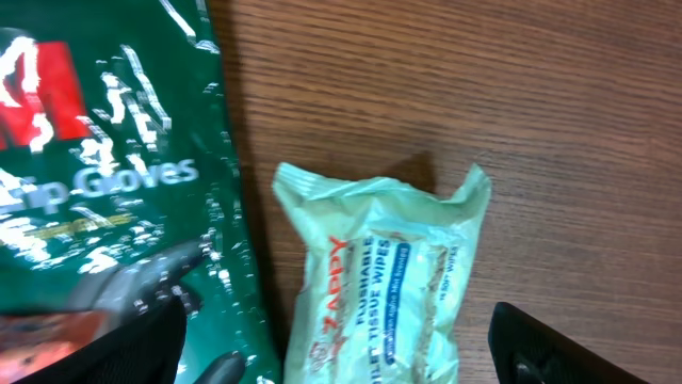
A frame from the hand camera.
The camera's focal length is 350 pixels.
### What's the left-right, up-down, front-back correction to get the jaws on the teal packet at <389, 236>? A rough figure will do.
The gripper-frame move from the fingertips to the teal packet at <389, 236> is 2 cm right, 1 cm up and 3 cm forward.

